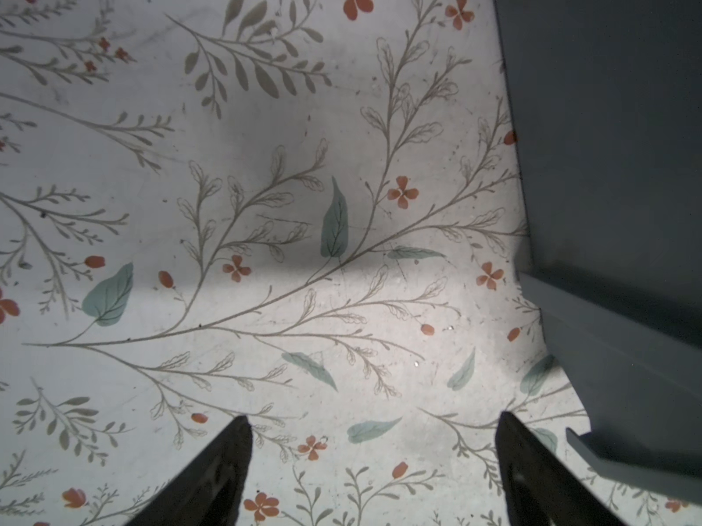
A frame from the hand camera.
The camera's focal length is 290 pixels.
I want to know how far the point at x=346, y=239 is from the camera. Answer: approximately 14.6 centimetres
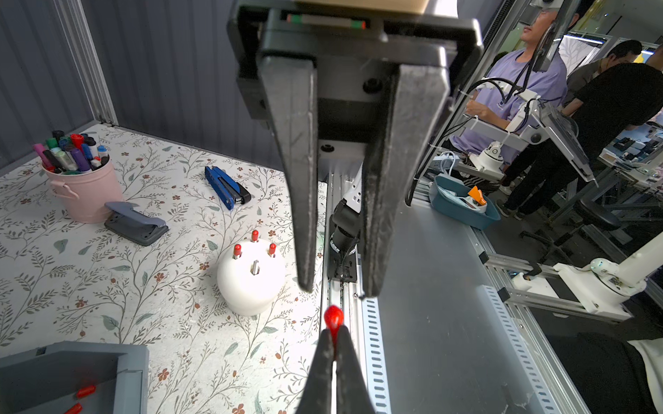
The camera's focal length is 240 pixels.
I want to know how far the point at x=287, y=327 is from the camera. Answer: approximately 44.8 centimetres
